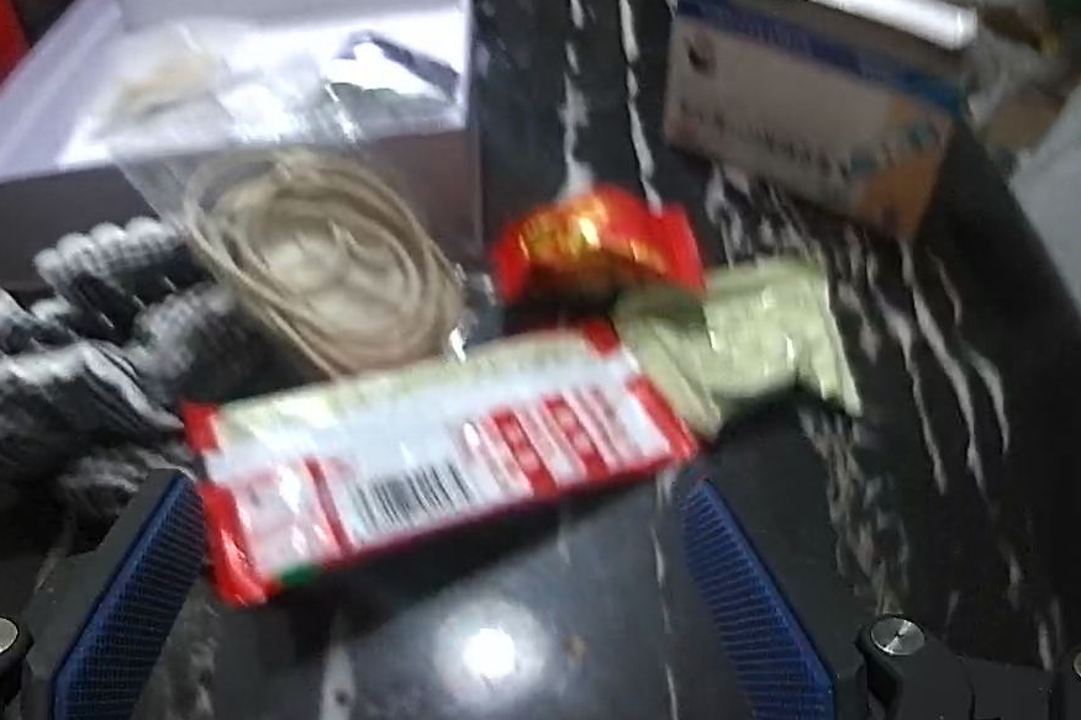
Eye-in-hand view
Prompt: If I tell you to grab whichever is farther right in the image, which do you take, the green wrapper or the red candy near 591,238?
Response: The green wrapper.

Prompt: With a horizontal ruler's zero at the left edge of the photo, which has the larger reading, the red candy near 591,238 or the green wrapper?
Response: The green wrapper.

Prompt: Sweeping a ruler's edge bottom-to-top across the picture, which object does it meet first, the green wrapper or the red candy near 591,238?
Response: The green wrapper.

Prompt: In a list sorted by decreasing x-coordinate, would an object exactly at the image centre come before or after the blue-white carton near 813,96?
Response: After.

